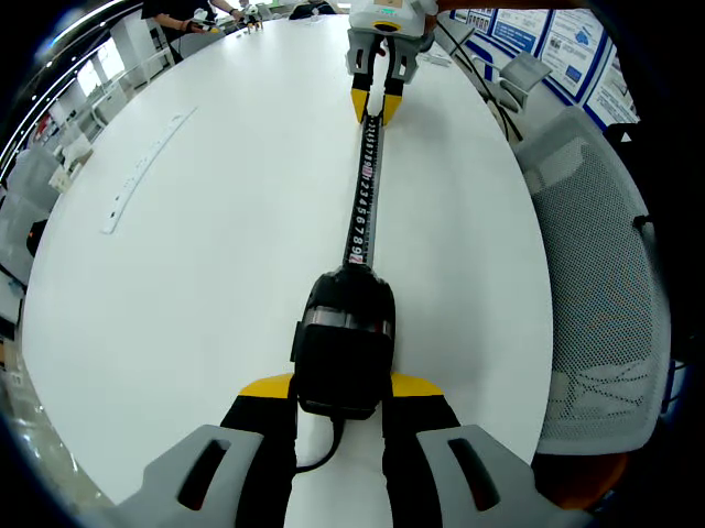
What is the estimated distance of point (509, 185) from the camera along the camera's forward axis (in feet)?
0.802

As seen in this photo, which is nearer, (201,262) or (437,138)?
(201,262)

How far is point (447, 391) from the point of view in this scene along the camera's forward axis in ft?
0.525

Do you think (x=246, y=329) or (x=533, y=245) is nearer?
(x=246, y=329)

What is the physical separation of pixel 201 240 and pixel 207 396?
0.488 feet

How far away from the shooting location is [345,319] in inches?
3.78

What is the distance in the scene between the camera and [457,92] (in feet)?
1.118

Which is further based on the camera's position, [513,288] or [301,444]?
[513,288]

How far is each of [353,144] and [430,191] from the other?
0.107 m

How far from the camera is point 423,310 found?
0.183 m

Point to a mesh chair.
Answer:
(599, 264)

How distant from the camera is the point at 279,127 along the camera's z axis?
0.863 ft

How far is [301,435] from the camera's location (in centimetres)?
14.3

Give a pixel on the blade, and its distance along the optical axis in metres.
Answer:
[364, 193], 0.216 metres

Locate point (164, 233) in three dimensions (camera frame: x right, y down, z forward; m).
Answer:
(-0.207, -0.038, 0.201)

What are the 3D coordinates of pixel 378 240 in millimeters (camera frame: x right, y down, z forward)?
(27, -24, 204)

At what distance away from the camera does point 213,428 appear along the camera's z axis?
0.055 m

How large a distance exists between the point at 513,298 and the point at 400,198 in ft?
0.511

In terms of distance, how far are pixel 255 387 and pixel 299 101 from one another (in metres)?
0.376
